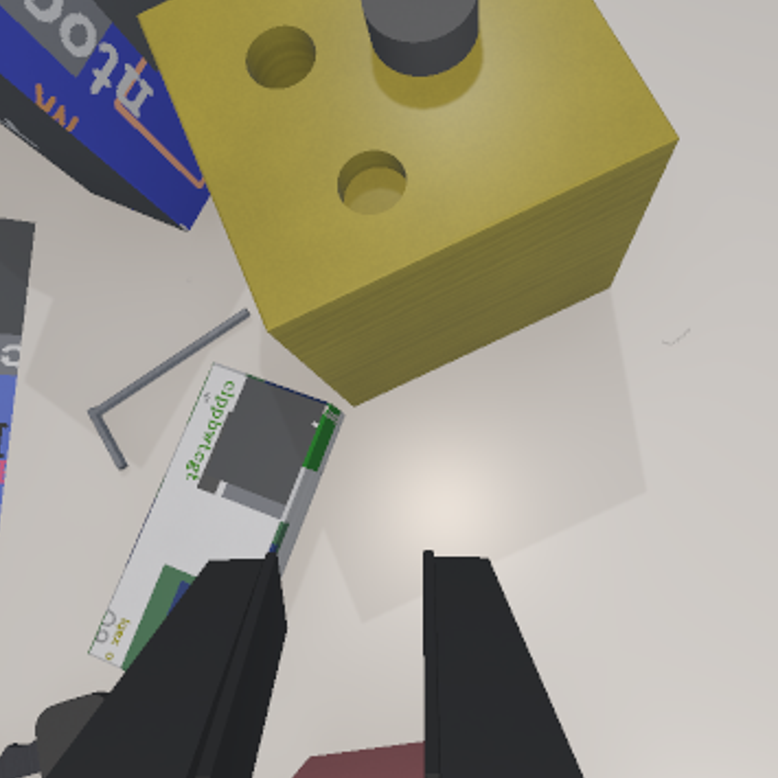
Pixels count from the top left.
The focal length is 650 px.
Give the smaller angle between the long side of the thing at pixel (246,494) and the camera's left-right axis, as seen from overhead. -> about 69°
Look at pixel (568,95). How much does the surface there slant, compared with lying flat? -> about 0°
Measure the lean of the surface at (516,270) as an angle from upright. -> about 0°
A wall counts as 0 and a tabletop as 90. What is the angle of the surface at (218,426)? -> about 90°
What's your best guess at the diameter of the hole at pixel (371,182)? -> about 1.2 cm
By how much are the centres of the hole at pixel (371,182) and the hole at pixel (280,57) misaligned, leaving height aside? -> about 3.1 cm
